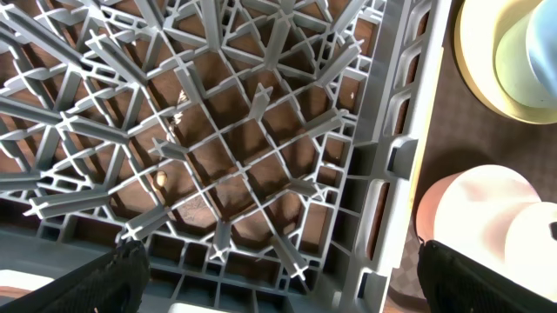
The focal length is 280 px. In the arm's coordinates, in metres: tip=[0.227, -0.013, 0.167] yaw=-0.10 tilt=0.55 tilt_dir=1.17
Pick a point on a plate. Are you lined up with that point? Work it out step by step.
Plate: pixel (479, 70)
Going straight down, the gripper lands at: (246, 205)
Gap right in the image ≈ 0.244 m
Gap up in the image ≈ 0.142 m
Image right, in the arm's axes = (cos(yaw), sin(yaw)) = (cos(-0.10), sin(-0.10)) = (0.995, -0.100)
Image up, in the arm's axes = (-sin(yaw), cos(yaw)) = (0.100, 0.995)
Move = gap right * image right + gap up * image up = 0.244 * (0.995, -0.100) + 0.142 * (0.100, 0.995) = (0.257, 0.117) m
New position = tip + move = (0.227, -0.013) + (0.257, 0.117) = (0.484, 0.104) m
Distance to move = sqrt(0.257^2 + 0.117^2) = 0.282 m
Lined up (within 0.02 m)? 0.282 >= 0.02, so no
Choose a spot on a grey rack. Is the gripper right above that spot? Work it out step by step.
Grey rack: pixel (260, 156)
Going straight down, the gripper lands at: (246, 205)
Gap right in the image ≈ 0.013 m
Gap up in the image ≈ 0.045 m
Image right, in the arm's axes = (cos(yaw), sin(yaw)) = (cos(-0.10), sin(-0.10)) = (0.995, -0.100)
Image up, in the arm's axes = (-sin(yaw), cos(yaw)) = (0.100, 0.995)
Move = gap right * image right + gap up * image up = 0.013 * (0.995, -0.100) + 0.045 * (0.100, 0.995) = (0.017, 0.043) m
New position = tip + move = (0.227, -0.013) + (0.017, 0.043) = (0.244, 0.030) m
Distance to move = sqrt(0.017^2 + 0.043^2) = 0.046 m
Lined up (within 0.02 m)? 0.046 >= 0.02, so no
